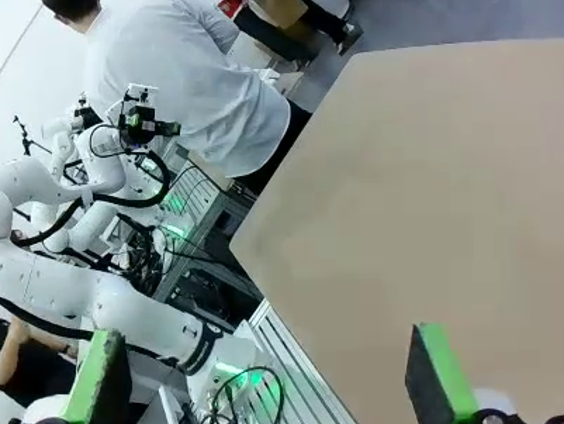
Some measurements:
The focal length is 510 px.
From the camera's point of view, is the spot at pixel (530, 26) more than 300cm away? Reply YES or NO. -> NO
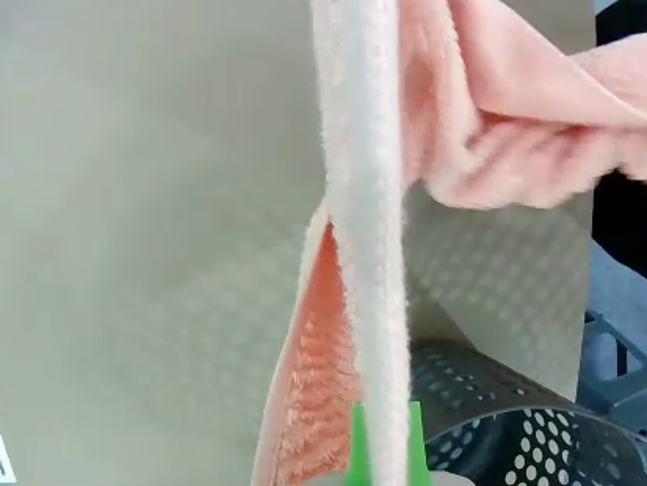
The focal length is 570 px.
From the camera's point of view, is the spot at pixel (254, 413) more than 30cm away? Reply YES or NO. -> YES
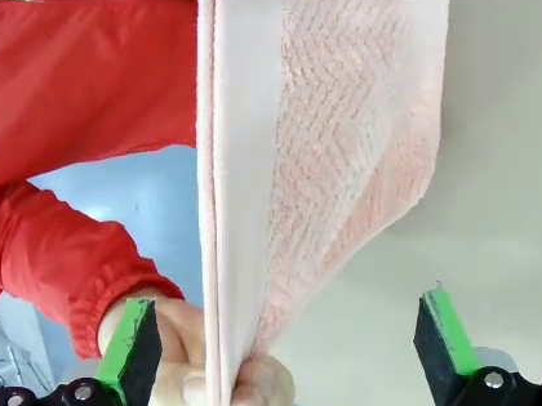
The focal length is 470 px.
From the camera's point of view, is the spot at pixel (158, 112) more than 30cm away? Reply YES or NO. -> YES
